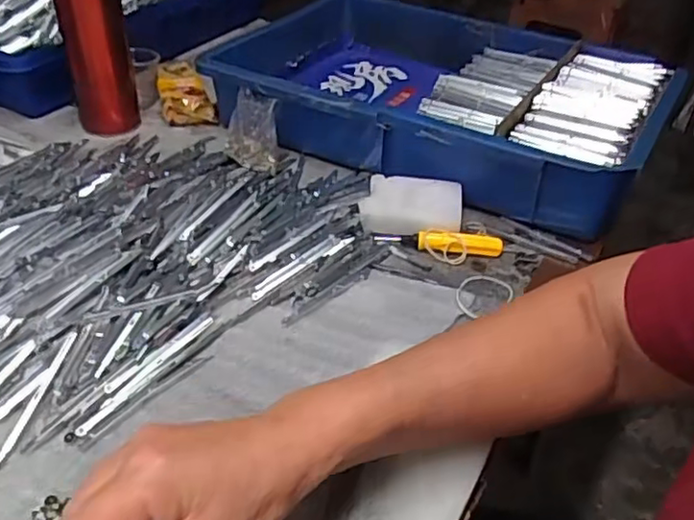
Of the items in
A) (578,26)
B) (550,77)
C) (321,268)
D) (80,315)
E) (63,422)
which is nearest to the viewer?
(63,422)

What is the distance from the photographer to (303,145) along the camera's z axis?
2.077ft

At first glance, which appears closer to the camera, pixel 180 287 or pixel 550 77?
pixel 180 287

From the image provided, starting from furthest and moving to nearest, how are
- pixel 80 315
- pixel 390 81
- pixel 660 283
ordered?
1. pixel 390 81
2. pixel 80 315
3. pixel 660 283

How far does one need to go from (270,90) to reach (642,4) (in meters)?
1.218

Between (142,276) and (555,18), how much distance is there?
4.338 feet

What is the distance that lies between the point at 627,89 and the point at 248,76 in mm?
356

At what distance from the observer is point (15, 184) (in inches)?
21.31

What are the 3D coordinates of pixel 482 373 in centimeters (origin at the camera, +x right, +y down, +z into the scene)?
(6.8, 5.7, 32.5)

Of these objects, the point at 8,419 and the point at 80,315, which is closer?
the point at 8,419

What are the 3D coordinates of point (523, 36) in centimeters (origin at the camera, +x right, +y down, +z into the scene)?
(19.4, -24.4, 71.3)

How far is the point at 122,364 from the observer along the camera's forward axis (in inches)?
16.16

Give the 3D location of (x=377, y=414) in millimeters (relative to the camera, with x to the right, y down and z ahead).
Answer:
(15, 73, 306)

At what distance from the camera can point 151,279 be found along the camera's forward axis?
45.2 cm

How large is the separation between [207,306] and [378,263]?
0.136 m

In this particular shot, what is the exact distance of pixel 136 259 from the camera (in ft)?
1.527

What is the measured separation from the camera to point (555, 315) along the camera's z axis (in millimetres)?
337

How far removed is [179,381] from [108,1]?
1.256 ft

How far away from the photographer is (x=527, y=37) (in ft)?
2.347

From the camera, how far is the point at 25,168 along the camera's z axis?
574 mm

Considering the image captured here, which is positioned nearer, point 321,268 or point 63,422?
point 63,422

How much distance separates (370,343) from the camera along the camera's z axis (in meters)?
0.438

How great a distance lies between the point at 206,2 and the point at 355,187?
0.375 m
